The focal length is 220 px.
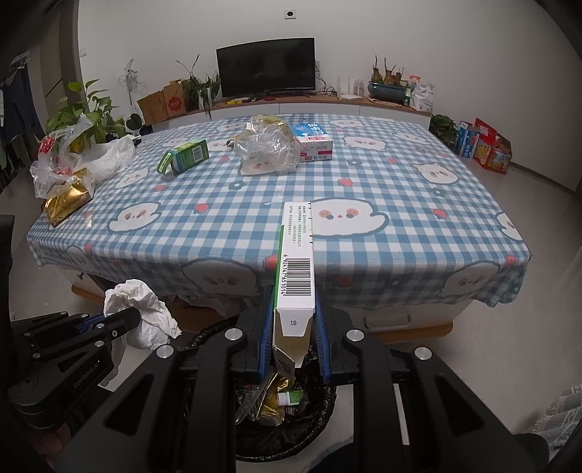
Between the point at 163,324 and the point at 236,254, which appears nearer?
the point at 163,324

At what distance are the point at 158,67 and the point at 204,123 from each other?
1.54 m

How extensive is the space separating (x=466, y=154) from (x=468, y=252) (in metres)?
2.07

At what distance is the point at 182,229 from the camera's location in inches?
11.08

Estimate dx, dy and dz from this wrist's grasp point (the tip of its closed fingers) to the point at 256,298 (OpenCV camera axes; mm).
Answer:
(-57, 48, 170)

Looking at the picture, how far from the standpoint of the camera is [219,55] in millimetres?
1187

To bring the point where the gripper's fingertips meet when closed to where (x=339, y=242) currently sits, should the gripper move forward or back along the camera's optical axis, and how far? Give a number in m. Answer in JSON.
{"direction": "forward", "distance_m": 0.126}

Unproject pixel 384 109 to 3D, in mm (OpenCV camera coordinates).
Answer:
(626, -911, 1327)

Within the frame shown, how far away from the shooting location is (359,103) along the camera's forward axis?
1.33 metres

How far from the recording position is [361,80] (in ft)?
4.49

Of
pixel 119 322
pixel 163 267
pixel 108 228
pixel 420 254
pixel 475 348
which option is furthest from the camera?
pixel 475 348

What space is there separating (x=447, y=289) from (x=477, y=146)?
2.11 metres

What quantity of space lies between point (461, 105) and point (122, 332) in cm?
238.6

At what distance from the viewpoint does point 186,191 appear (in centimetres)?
35.0

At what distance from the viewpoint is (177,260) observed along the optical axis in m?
0.25

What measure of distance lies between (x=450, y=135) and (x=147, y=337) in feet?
6.80

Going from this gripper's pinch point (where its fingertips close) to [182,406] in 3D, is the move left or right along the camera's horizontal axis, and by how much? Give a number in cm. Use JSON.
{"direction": "left", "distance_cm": 3.9}

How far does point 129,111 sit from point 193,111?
928 millimetres

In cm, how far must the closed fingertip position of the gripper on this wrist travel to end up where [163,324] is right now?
12.1

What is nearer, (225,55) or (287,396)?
(287,396)

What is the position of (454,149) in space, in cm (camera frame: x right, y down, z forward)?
(146.7, -81.7, 159.4)

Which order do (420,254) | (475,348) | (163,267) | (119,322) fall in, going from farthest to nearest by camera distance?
(475,348), (163,267), (420,254), (119,322)

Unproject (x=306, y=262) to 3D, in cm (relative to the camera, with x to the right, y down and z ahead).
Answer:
(0.6, 1.4, 12.6)

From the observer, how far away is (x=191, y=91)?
1.30 m

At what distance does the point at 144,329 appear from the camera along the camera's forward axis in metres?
0.15

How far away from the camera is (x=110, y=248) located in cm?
26.1

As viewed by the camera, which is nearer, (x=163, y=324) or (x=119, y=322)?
(x=119, y=322)
